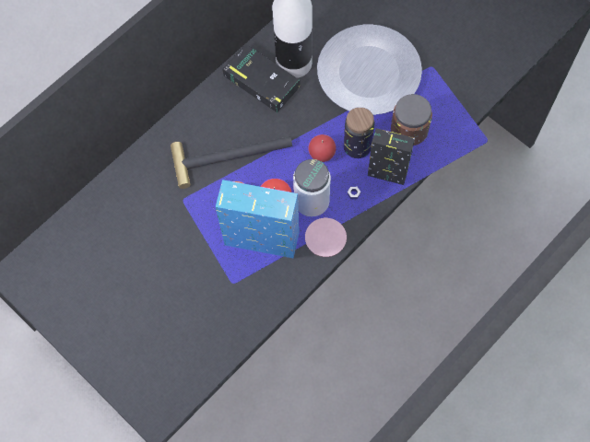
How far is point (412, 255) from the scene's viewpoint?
2960mm

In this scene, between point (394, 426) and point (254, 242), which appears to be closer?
point (394, 426)

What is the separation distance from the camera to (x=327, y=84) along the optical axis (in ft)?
7.469

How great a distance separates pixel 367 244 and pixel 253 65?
0.894m

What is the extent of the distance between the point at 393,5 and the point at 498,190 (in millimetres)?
894

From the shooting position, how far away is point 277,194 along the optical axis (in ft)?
6.367

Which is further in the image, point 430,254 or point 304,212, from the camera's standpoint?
point 430,254

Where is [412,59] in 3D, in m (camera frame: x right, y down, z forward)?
(0.285, -0.393, 2.299)

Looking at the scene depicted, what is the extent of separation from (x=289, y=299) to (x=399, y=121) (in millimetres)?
476

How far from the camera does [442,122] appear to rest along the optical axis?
7.375ft

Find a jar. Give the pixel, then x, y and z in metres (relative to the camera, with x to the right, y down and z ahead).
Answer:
(359,133), at (0.142, -0.195, 2.096)

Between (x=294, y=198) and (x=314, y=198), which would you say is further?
(x=314, y=198)

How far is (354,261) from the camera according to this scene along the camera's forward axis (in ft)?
9.700

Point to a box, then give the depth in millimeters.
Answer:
[261, 77], 2263 millimeters

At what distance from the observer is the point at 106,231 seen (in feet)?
7.081

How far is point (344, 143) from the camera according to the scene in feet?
7.191

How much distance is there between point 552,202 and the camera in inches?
118.93

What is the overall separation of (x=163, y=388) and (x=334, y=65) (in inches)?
34.33

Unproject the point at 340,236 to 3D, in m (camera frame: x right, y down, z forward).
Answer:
(0.103, 0.034, 2.139)
